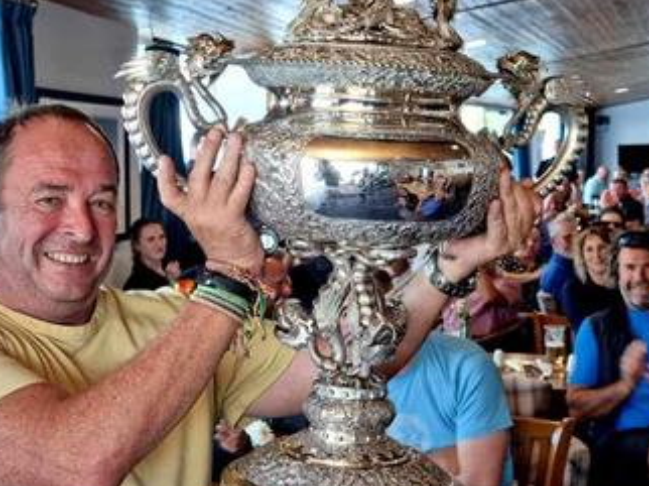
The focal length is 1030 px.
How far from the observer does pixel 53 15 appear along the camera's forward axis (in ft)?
19.9

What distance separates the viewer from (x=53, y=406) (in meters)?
1.08

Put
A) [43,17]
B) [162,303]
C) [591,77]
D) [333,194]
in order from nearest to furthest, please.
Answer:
[333,194]
[162,303]
[43,17]
[591,77]

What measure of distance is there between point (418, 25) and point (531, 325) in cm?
476

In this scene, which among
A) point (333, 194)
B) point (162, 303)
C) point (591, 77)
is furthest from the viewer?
point (591, 77)

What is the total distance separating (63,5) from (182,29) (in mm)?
1146

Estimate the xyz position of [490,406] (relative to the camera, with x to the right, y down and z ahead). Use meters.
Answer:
(0.45, 0.44, 2.86)

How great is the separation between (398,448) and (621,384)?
2748 mm

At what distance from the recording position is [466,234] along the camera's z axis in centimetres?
107

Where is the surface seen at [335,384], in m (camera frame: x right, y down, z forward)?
(0.01, 0.14, 1.06)

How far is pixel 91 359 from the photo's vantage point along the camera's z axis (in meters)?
1.33

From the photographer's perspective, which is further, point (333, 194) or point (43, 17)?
point (43, 17)

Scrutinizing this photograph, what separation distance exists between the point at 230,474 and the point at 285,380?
0.44 metres

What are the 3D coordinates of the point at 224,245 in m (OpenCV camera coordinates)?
(-0.10, 0.00, 1.00)

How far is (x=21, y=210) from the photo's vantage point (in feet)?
3.95

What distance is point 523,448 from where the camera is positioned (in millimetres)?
3316

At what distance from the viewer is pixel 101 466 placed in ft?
3.43

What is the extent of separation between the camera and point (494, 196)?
103cm

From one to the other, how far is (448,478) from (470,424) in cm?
183

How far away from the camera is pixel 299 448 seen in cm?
104

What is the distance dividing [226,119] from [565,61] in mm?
11200

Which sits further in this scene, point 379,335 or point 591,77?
point 591,77

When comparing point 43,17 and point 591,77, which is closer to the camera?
point 43,17
